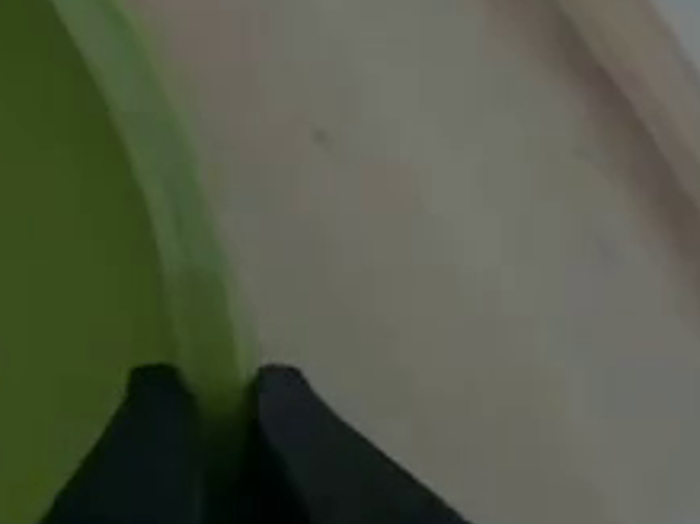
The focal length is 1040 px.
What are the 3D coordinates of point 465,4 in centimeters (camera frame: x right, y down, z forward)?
(2.0, -4.6, 19.4)

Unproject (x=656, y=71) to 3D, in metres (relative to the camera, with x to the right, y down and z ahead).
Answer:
(0.051, -0.033, 0.195)

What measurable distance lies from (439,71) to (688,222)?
0.158 ft

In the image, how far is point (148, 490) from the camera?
0.247 ft

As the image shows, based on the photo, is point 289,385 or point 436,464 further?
point 436,464

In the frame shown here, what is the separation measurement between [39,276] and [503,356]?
0.084 meters

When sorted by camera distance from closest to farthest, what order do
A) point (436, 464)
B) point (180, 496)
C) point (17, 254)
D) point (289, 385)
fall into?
point (180, 496)
point (289, 385)
point (17, 254)
point (436, 464)

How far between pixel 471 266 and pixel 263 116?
0.044m

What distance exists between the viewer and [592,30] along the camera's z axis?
19.5cm

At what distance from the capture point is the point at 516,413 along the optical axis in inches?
7.18

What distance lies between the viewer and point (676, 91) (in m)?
0.195

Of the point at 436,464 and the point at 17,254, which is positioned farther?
the point at 436,464

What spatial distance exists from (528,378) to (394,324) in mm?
23

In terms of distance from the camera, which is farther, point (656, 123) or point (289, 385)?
point (656, 123)

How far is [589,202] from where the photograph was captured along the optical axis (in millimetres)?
190

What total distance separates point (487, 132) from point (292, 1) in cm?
4.2

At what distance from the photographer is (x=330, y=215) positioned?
0.185 m

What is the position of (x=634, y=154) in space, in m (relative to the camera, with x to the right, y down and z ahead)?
(0.047, -0.019, 0.192)

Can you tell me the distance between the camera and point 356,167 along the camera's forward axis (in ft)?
0.612

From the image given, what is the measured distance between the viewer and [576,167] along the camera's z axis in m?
0.191

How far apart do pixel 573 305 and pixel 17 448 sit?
97 millimetres

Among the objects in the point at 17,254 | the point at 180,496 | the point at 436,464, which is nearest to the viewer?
the point at 180,496

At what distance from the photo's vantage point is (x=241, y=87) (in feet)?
0.613
